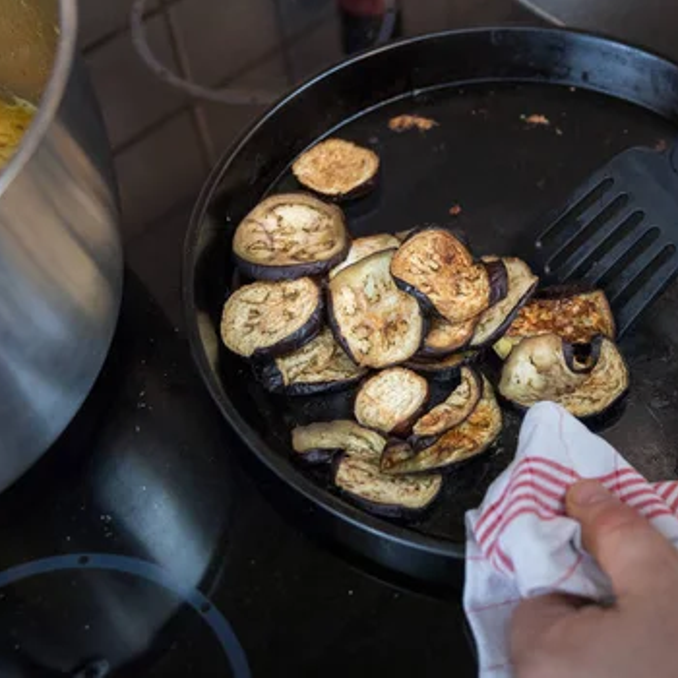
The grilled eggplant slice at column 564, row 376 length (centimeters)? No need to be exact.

I'd put the grilled eggplant slice at column 564, row 376 at 5 cm.

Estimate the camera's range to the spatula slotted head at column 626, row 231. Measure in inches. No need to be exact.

It's roughly 26 in from the lens.

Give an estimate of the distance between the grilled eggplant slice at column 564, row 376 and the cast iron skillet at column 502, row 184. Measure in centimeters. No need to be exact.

It's about 12 cm.

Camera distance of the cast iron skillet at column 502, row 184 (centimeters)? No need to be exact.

Somewhere near 70 cm.

